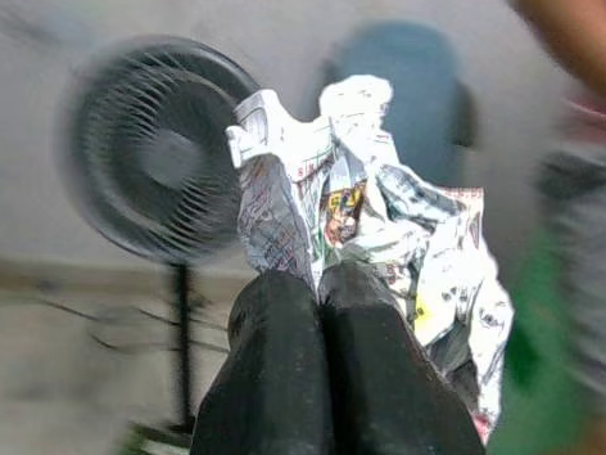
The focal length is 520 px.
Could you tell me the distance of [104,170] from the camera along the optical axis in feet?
1.999

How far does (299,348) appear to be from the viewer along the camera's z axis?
66mm

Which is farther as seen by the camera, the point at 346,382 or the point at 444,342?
the point at 444,342

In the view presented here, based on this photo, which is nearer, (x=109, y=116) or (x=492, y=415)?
(x=492, y=415)

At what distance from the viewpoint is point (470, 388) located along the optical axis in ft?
0.396

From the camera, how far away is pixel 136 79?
58.4 cm

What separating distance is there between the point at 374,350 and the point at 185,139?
56.8 cm

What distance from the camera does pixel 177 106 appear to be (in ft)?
1.971

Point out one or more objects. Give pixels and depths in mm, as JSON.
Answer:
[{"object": "crumpled paper wad", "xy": [375, 226], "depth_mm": 118}]

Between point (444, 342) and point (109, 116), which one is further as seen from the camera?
point (109, 116)

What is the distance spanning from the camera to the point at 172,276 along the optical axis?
0.799 m

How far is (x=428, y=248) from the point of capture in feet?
0.407

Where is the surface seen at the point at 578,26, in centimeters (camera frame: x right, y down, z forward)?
(34.3, -25.0, 68.6)

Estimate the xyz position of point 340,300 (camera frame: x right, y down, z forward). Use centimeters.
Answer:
(0.6, 1.2, 8.2)

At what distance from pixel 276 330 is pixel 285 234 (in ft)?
0.132

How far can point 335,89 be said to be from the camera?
0.124 metres

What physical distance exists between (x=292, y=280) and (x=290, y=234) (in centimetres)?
1.9
